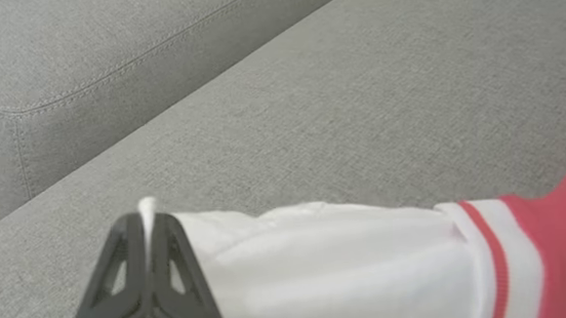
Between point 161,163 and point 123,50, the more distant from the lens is point 123,50.
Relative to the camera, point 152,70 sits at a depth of 45.1 centimetres.
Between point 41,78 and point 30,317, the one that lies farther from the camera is point 41,78.
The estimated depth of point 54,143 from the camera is 40.0 centimetres.
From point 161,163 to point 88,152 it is 15.9 centimetres.
